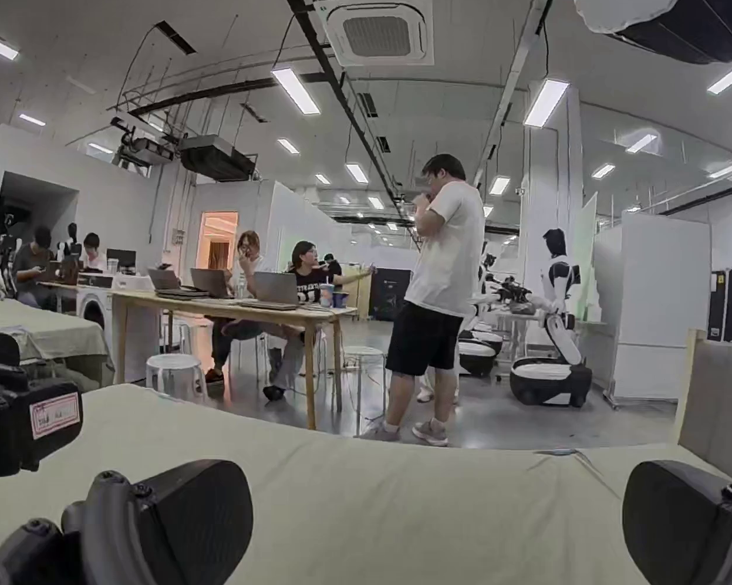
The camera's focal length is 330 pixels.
(1) Tell me how far into the scene the point at (379,94) sits, measured from the camera. [m]
Solution: ~6.17 m
(2) So is the point at (152,315) further from the camera than 1.4 m, would you say?
Solution: yep
(3) Depth reading at the point at (475,576), in m?
Solution: ~0.37 m
(4) how far the point at (152,315) from the point at (396,41)
[m]
Solution: ~3.23 m
(5) What's the range from the camera to the point at (396,41), in m?
Solution: ~2.61 m
(6) Quick one: the point at (378,238) or the point at (464,61), which is farther out from the camera?
Solution: the point at (378,238)
(7) The point at (378,238) to the point at (475,576), how far, in m?
Solution: ~8.54 m
